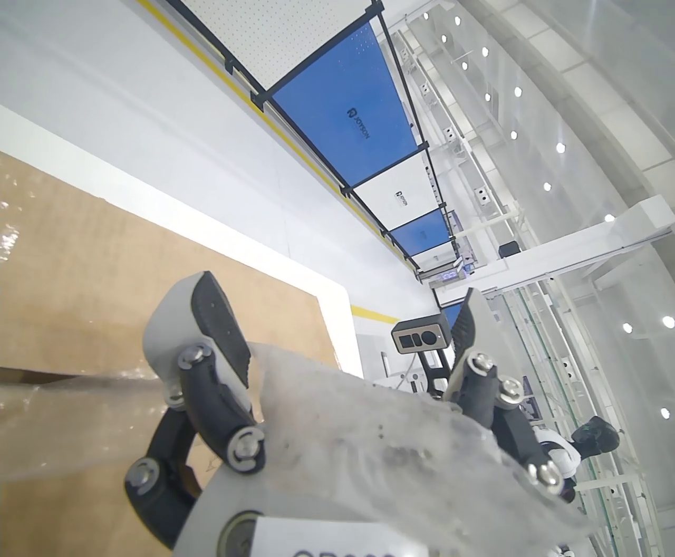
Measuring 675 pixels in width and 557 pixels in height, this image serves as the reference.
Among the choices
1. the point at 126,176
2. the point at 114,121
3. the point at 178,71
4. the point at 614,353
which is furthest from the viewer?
the point at 614,353

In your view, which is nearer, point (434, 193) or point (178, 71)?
point (178, 71)

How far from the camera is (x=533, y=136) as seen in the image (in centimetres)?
504.0

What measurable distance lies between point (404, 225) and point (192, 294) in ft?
14.068

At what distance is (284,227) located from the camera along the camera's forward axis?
1844 millimetres

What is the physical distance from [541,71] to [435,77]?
7.109 ft

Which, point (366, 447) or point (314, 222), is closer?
point (366, 447)

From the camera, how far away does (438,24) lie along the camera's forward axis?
5077mm

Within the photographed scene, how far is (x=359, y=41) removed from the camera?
1.788 m

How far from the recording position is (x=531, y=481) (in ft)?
0.186

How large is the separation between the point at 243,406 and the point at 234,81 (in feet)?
8.155

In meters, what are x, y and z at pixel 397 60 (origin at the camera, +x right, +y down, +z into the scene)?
(0.439, -1.752, 1.939)

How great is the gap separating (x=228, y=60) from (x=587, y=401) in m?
7.703

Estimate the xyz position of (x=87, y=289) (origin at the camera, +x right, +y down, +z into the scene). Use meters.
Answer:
(-0.153, 0.007, 0.142)

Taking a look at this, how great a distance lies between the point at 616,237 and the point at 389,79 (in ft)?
15.438

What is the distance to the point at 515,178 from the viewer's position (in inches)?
219.00

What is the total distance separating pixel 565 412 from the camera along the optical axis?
4.998 meters

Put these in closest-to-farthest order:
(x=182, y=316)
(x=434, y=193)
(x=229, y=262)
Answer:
(x=182, y=316) → (x=229, y=262) → (x=434, y=193)

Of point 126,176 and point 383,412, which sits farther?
point 126,176

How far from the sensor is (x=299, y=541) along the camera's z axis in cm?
4.6

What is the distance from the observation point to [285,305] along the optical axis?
298mm

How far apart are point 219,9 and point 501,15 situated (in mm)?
5757

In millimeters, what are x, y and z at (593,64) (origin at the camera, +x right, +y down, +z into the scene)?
(4281, -3667, 3673)
